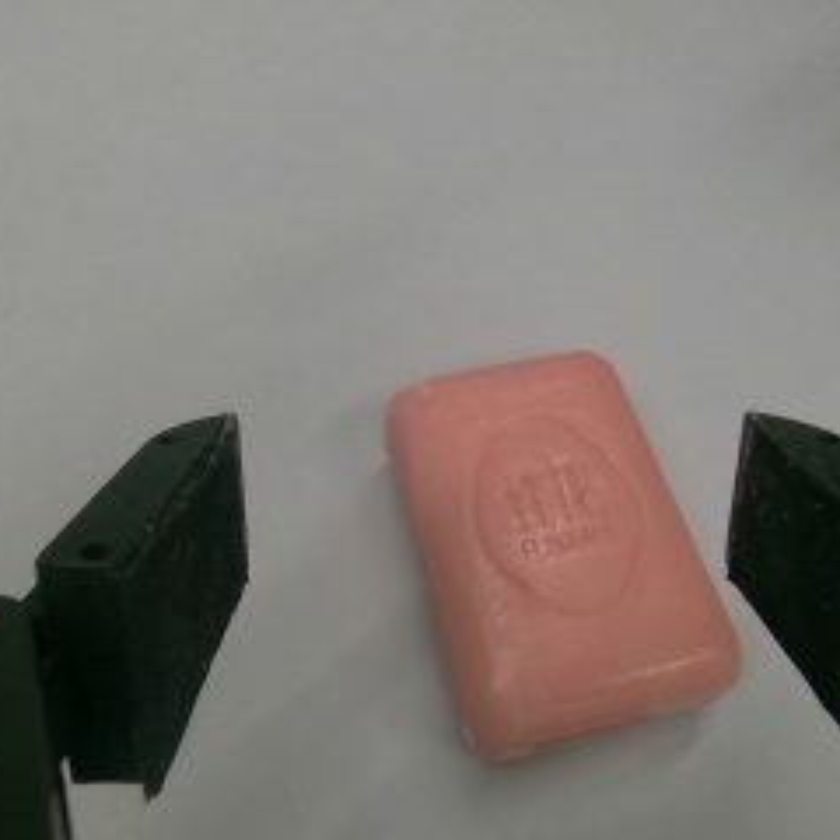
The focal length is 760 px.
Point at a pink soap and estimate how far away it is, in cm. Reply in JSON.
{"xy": [586, 631], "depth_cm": 13.7}
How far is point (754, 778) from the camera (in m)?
0.15
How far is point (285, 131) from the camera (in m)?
0.25
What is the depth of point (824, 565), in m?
0.08
